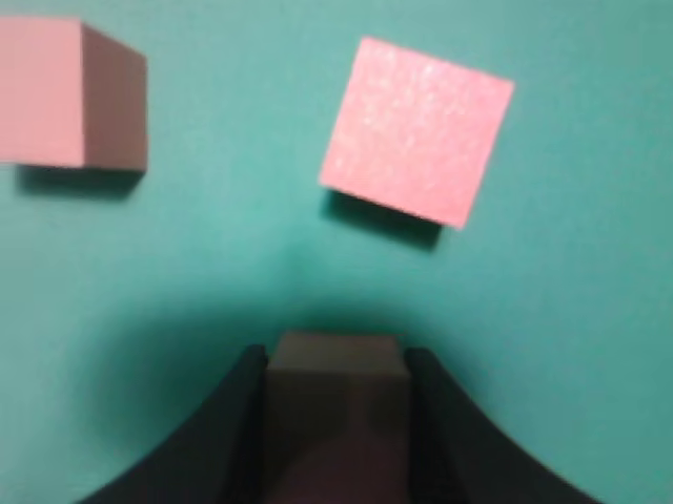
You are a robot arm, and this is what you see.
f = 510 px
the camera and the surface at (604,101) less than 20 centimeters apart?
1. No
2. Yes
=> 2.
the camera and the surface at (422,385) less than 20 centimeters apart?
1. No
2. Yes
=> 2.
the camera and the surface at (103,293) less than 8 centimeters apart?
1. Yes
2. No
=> 2.
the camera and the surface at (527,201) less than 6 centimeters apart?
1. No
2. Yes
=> 1.
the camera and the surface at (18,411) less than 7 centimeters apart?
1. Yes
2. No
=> 2.
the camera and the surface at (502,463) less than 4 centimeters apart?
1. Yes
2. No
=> 2.
